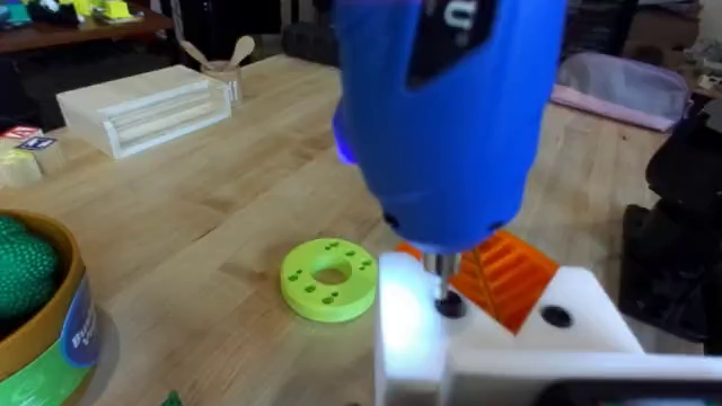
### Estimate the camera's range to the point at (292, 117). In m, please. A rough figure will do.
I'd say 0.66 m.

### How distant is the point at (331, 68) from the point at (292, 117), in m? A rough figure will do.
Around 0.26 m.

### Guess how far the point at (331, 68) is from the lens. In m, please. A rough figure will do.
The depth is 0.87 m.

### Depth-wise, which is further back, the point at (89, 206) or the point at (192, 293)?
The point at (89, 206), it's more distant.

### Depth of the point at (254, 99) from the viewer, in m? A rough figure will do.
Its depth is about 0.71 m.

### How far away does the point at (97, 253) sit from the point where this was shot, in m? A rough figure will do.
Roughly 0.39 m from the viewpoint.

